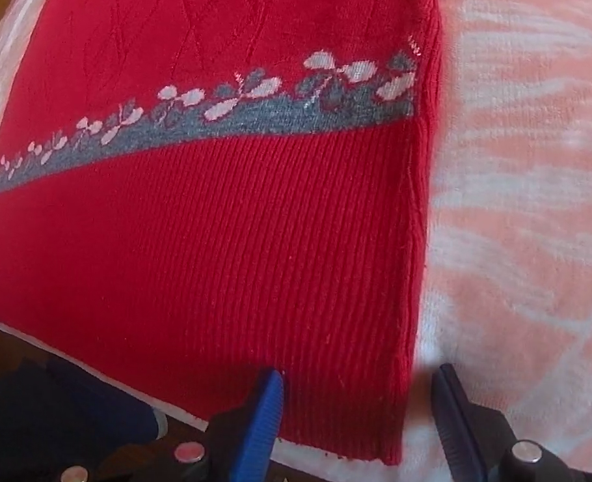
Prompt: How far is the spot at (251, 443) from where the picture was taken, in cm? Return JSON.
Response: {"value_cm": 8.2}

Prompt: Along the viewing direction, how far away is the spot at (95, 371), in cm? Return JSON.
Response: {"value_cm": 17.7}

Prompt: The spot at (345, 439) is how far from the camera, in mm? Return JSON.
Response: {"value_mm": 111}

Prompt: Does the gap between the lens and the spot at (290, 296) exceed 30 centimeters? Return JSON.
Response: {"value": false}

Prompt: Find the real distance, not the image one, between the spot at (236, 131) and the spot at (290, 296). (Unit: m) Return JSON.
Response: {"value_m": 0.070}

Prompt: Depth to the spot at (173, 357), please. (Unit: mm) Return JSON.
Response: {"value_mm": 145}

